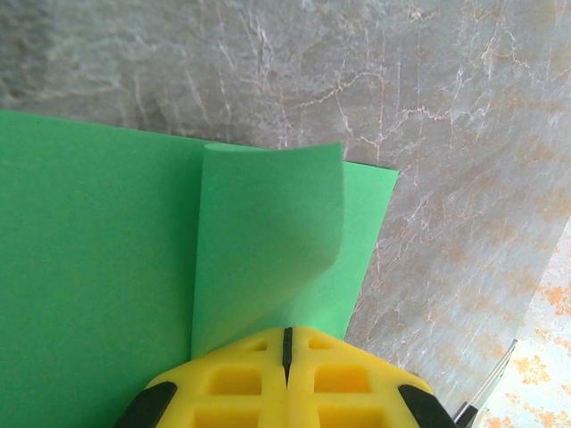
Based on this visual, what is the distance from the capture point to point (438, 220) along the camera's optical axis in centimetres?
14.4

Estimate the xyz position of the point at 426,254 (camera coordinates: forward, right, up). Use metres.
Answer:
(0.148, 0.061, -0.017)

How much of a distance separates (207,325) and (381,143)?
0.209 feet

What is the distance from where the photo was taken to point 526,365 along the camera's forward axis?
1.984ft

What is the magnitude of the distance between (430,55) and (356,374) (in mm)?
85

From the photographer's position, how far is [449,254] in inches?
6.68

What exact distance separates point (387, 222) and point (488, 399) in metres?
0.629

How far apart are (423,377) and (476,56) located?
0.637ft

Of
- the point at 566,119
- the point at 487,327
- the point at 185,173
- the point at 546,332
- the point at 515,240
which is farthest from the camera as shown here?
the point at 546,332

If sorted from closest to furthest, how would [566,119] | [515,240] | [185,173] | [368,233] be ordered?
[185,173] < [368,233] < [566,119] < [515,240]

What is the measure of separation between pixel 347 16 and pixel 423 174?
66mm

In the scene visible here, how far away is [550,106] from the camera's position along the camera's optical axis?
0.670 ft

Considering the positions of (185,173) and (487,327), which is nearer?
(185,173)

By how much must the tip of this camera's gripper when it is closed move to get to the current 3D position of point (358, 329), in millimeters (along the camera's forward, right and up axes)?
(33, 27, -7)

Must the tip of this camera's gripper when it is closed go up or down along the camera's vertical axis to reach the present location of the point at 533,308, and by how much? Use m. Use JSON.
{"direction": "down", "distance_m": 0.125}

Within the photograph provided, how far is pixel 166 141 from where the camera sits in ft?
0.174

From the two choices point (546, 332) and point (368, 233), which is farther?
point (546, 332)

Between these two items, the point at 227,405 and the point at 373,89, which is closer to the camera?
the point at 227,405

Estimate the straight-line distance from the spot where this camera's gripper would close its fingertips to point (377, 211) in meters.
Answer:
0.046

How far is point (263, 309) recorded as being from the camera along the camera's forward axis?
0.082 meters

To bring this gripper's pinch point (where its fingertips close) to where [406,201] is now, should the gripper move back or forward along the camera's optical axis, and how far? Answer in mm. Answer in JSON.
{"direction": "forward", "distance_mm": 24}

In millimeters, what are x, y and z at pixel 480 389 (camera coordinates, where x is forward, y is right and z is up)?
(479, 274, -240)

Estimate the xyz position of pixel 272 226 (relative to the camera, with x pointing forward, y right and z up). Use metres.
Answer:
(0.075, -0.002, -0.002)

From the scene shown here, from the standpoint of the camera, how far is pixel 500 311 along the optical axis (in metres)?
0.356

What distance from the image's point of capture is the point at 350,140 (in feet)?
0.278

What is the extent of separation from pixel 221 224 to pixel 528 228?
32.3 centimetres

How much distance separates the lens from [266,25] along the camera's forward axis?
2.30 inches
